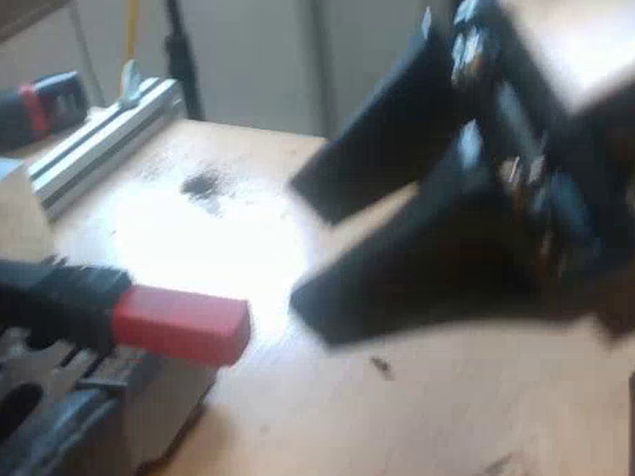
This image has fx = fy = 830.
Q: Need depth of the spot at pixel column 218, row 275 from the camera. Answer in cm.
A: 57.2 cm
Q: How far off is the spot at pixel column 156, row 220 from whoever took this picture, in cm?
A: 63.6 cm
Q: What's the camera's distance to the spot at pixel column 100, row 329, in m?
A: 0.300 m
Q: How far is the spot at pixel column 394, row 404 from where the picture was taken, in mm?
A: 460 mm
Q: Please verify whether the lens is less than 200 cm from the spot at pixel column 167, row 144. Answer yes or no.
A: yes
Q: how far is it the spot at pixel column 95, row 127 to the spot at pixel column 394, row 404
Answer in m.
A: 0.389 m
